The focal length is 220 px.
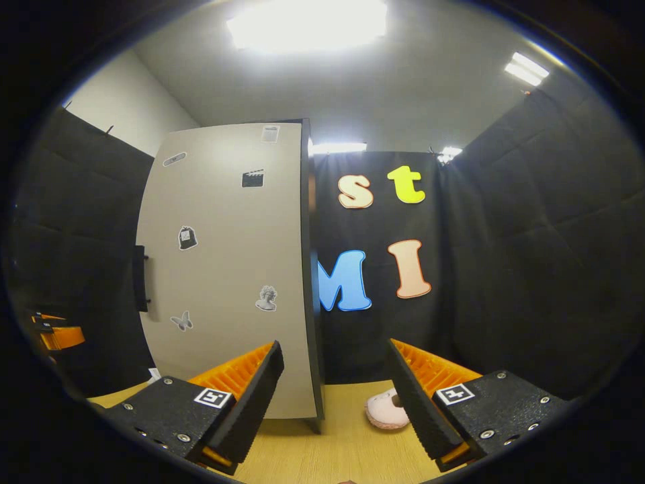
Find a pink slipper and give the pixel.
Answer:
[386, 410]

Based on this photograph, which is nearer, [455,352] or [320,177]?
[455,352]

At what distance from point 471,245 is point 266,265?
841 mm

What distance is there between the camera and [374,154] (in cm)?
119.9

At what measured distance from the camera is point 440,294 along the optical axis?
81.9cm

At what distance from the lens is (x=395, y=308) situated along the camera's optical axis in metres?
0.838

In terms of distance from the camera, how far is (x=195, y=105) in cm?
152.8

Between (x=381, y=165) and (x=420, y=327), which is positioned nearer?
(x=420, y=327)

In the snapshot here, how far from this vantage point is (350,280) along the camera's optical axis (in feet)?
2.998

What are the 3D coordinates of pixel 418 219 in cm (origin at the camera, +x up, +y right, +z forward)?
(12.8, 47.0, 97.6)

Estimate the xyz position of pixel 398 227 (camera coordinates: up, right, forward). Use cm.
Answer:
(8.0, 36.0, 97.6)

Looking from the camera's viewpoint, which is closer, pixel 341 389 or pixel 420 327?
pixel 341 389

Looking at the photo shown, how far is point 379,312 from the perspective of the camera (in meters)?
0.845

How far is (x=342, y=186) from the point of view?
1122 mm

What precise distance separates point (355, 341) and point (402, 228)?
62.6 centimetres

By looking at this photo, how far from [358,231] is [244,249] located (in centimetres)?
70.6

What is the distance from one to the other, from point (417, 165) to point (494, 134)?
0.571m

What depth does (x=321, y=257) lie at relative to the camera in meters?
0.978
